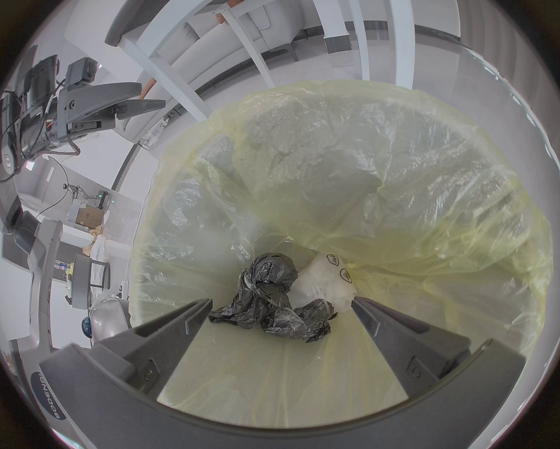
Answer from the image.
[request] Is point x=143, y=181 or point x=334, y=315 the nearer one?
[reply] Point x=334, y=315
[request] Is point x=235, y=153 or point x=277, y=307 the nearer one?
[reply] Point x=235, y=153
[request] Is point x=288, y=328 or point x=335, y=285 the nearer one?
[reply] Point x=288, y=328
[request] Estimate the camera's range to point x=322, y=303. Round it. Write numbers in words.
[reply] Fifteen centimetres
